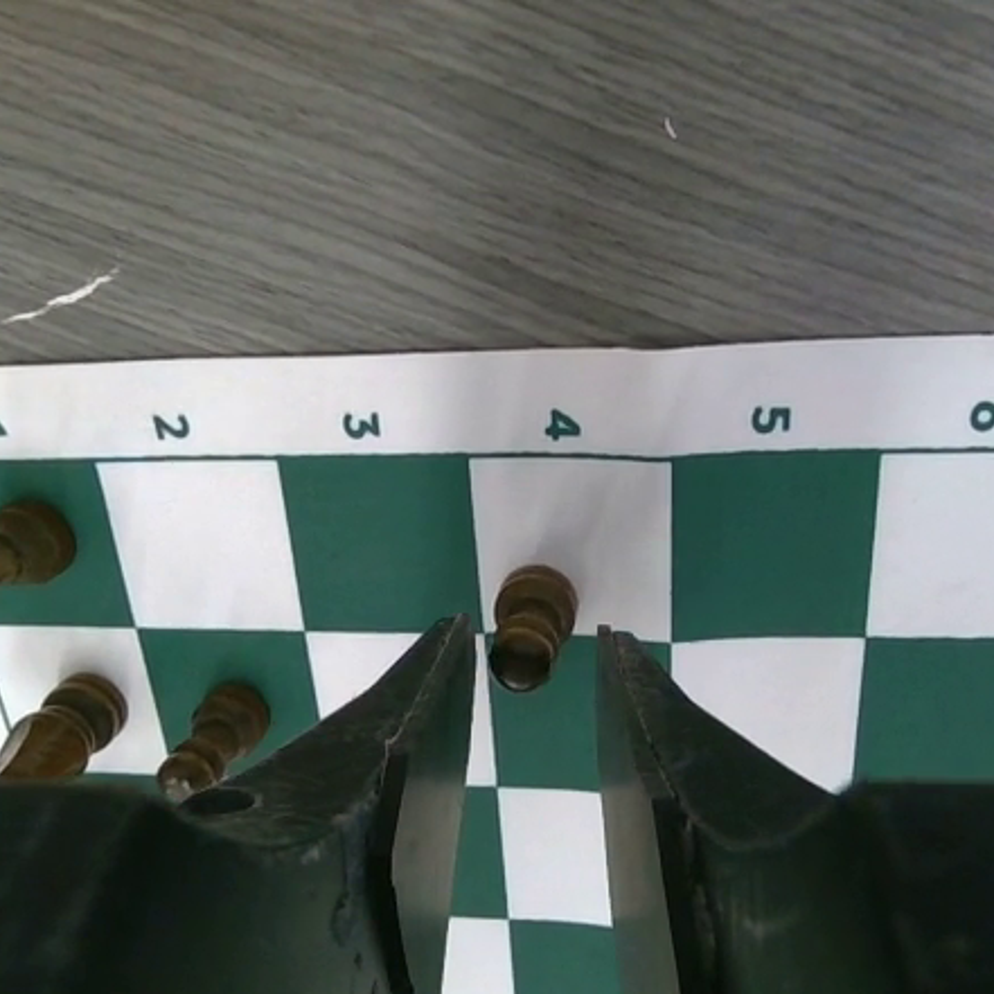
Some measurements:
Input: If someone accidentally deleted half the image and the part of the green-and-white checkered board near (871, 546) vanished, which half went, left or right?
Output: right
Input: If you pull the green-and-white checkered board near (871, 546) toward the centre of the photo, on which side of it are you, right or left?
Output: left
